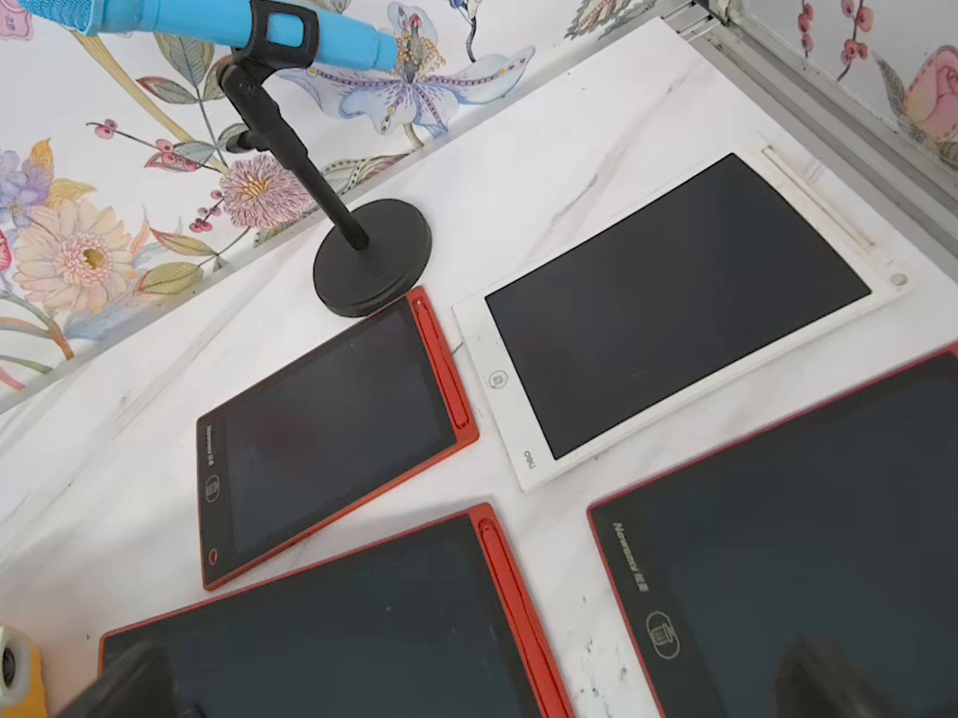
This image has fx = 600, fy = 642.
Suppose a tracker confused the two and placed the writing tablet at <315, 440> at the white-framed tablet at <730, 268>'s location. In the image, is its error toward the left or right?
right
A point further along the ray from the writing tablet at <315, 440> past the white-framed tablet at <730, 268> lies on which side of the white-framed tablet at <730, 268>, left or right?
right
